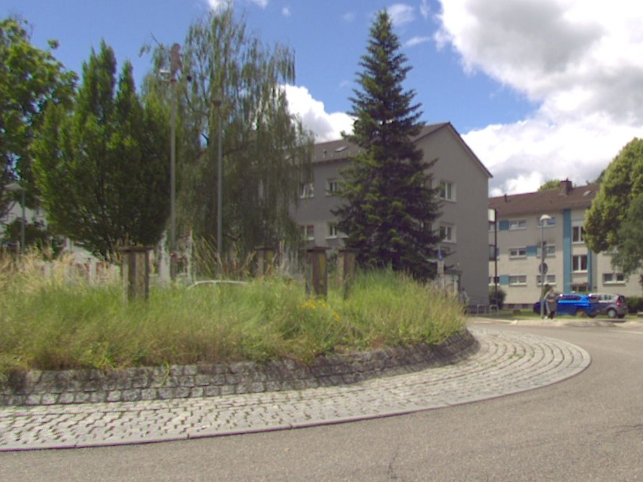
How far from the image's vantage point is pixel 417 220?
40020 mm

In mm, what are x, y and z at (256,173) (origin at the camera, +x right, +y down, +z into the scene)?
(-3350, -3520, 41478)

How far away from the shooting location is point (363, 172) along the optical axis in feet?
137

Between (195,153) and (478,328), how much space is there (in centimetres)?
2954

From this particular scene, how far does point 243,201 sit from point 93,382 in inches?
1273

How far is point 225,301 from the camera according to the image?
12403 millimetres

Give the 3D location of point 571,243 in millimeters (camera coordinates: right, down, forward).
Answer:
(22720, 144, 66025)

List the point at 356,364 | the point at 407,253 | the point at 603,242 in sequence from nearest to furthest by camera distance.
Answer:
the point at 356,364
the point at 407,253
the point at 603,242

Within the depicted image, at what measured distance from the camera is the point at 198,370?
31.8 ft

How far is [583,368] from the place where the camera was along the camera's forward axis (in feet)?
39.3

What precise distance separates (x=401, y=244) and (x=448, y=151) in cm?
859

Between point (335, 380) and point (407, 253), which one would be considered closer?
point (335, 380)

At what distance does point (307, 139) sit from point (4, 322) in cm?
3154

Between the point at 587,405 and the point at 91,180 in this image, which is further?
the point at 91,180

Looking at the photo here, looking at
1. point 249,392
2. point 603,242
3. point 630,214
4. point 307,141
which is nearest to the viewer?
point 249,392

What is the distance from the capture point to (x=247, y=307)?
11.8 m

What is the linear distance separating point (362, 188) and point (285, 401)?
3034 centimetres

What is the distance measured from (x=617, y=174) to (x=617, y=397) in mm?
50206

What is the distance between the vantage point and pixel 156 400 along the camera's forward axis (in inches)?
362

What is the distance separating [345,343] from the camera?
36.2 feet

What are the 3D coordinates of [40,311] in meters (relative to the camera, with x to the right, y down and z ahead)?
(-3.85, 0.97, 10.97)

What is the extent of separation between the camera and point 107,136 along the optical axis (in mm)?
29851

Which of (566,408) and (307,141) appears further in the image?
(307,141)
